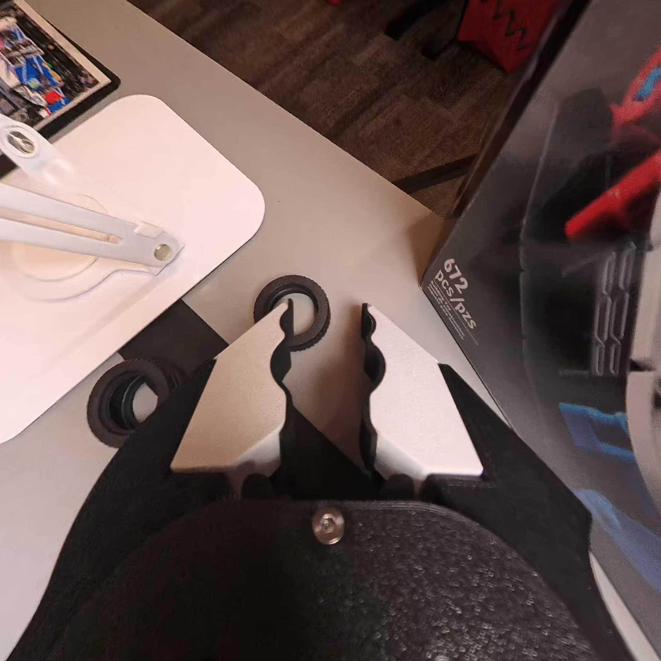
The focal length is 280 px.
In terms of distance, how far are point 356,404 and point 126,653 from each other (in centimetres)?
12.3

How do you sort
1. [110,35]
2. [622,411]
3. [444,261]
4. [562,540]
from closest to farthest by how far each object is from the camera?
1. [562,540]
2. [622,411]
3. [444,261]
4. [110,35]

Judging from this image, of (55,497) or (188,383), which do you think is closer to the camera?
(188,383)

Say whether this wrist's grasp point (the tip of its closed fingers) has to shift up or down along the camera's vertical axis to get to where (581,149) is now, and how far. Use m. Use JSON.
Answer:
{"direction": "up", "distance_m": 0.025}

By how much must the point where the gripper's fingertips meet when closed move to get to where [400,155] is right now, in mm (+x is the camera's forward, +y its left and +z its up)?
(912, -268, 659)

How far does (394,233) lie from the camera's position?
0.178 meters

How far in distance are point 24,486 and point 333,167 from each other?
26.2 centimetres

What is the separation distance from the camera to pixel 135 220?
0.181 m

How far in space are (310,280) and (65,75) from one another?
0.944 feet

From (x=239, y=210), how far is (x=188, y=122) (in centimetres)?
9.5

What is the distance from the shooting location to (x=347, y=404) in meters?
0.153

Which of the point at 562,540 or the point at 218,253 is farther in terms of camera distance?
the point at 218,253

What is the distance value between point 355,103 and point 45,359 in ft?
4.552

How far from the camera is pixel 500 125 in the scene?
81 millimetres

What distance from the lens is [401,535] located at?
4.8 centimetres

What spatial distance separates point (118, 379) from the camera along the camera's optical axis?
143mm

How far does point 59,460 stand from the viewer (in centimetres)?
15.2

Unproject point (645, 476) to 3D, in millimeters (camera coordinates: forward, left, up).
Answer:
(80, -91, -42)

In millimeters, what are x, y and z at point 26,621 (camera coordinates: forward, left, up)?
(133, 146, -140)

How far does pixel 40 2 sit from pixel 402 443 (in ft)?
1.572

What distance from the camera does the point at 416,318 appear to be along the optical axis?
163mm

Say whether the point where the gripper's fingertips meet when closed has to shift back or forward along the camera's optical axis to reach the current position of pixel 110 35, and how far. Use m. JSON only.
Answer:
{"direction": "forward", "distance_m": 0.088}

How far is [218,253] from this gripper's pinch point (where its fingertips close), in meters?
0.082

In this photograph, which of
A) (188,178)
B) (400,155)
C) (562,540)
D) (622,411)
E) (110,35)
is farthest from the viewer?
(400,155)

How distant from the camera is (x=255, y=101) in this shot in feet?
0.698

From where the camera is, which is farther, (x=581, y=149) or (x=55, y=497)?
(x=55, y=497)

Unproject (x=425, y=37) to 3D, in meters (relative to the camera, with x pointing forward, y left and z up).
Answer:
(1.206, -0.414, 1.275)
